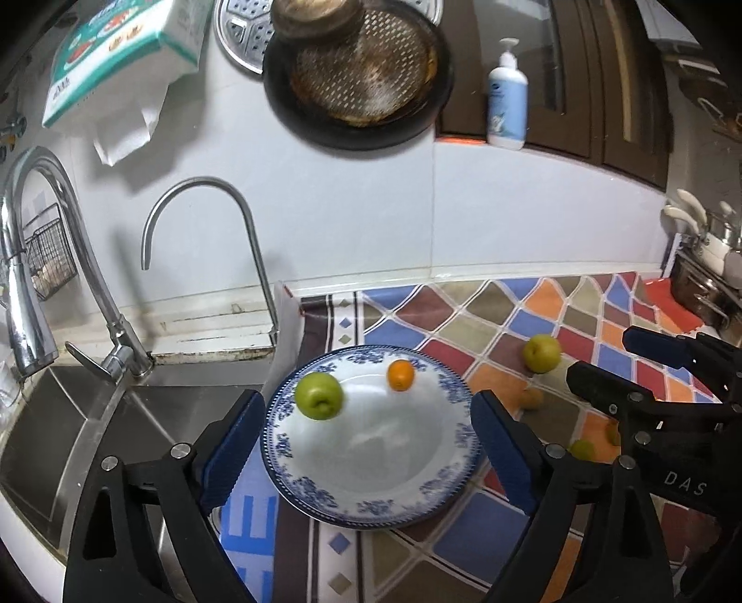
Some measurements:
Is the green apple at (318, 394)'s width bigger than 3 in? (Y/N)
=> N
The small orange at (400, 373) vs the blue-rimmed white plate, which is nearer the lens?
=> blue-rimmed white plate
